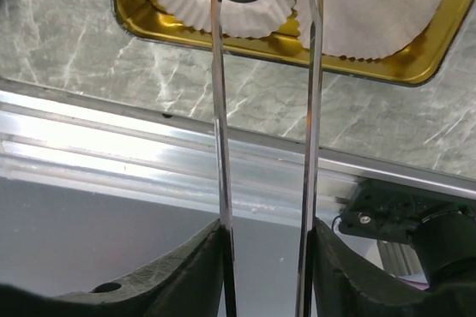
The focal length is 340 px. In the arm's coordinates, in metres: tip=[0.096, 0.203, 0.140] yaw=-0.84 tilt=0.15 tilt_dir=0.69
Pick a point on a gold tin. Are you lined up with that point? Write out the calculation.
Gold tin: pixel (415, 63)
Spot straight below the gripper: (273, 91)
Error right in the picture: about 0.085 m
Error up in the picture: about 0.034 m
Picture right, in the arm's axes = (cos(yaw), sin(yaw)) = (cos(-0.84), sin(-0.84)) = (0.667, -0.745)
Picture up, in the arm's axes = (-sin(yaw), cos(yaw)) = (0.745, 0.667)
Move = error right * picture right + error up * picture up = 0.085 * (0.667, -0.745) + 0.034 * (0.745, 0.667) = (0.082, -0.041) m
Goal = tip + move = (0.096, 0.203) + (0.082, -0.041) = (0.178, 0.162) m
Distance to move = sqrt(0.082^2 + (-0.041)^2) = 0.092 m
Lined up (within 0.02 m)? 0.092 >= 0.02, so no
